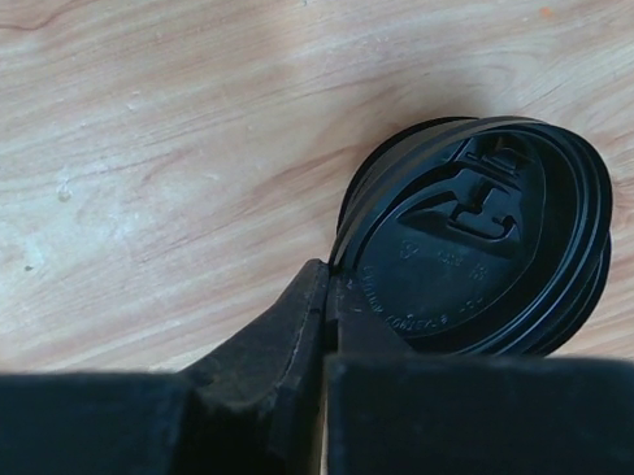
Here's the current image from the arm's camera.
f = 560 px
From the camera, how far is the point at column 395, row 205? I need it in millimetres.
139 mm
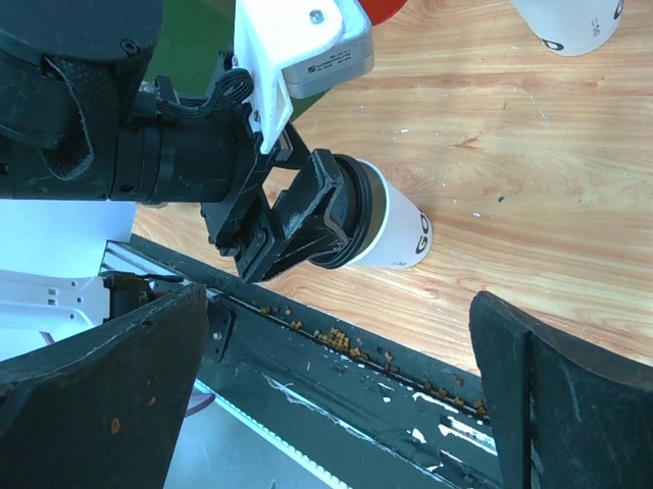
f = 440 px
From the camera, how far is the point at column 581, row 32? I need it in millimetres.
319 mm
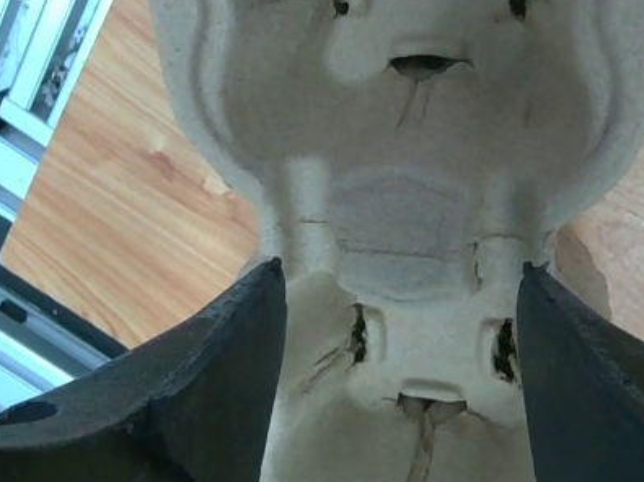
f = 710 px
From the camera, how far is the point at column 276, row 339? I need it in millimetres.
138 mm
